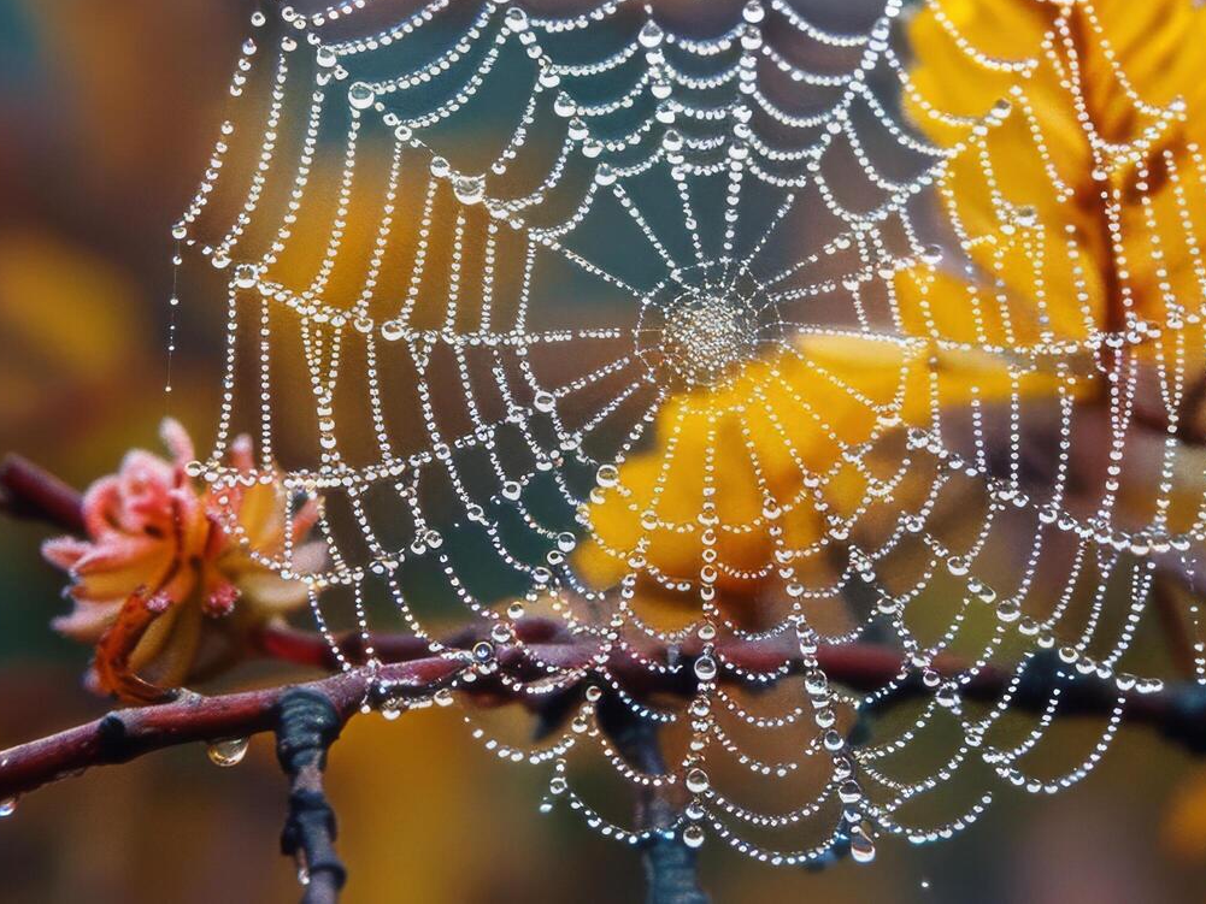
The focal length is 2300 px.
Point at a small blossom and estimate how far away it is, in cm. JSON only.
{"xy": [181, 557], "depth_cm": 25.3}
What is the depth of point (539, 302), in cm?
32.7
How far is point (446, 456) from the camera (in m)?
0.289
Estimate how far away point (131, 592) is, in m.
0.251
